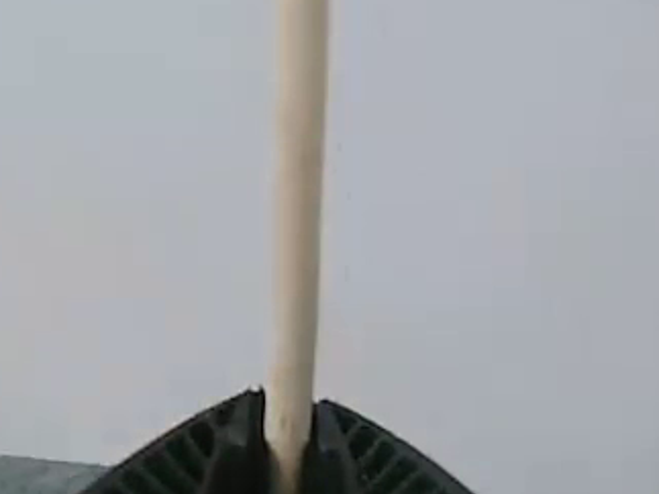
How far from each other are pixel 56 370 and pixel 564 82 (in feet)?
1.161

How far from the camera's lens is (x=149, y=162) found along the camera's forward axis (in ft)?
1.505

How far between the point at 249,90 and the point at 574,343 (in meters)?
0.195

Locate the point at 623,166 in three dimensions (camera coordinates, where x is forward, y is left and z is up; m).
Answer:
(0.385, -0.124, 0.034)

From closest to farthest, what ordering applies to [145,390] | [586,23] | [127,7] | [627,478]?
[586,23] < [127,7] < [627,478] < [145,390]

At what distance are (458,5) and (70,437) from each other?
0.384 meters

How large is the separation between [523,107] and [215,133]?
14.6 cm

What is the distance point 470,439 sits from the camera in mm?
491

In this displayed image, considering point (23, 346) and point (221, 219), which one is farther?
point (23, 346)

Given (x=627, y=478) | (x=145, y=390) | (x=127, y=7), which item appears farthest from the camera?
(x=145, y=390)

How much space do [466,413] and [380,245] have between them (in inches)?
4.21

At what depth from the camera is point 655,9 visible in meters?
0.348

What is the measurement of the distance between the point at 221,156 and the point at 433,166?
10.5 cm

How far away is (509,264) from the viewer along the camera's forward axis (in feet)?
1.402

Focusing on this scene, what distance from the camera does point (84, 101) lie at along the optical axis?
448 millimetres

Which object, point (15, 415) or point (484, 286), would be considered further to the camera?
point (15, 415)

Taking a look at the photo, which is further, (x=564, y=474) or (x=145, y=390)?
(x=145, y=390)

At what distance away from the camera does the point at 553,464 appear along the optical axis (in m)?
0.481

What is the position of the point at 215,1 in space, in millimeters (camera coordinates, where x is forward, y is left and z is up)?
(400, 50, 107)

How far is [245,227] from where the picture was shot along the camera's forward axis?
0.464 meters

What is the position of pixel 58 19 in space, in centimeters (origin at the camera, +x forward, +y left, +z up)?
(42.7, 12.5, 10.5)

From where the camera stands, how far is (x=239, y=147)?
43.9 centimetres

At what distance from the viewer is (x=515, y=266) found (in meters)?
0.427
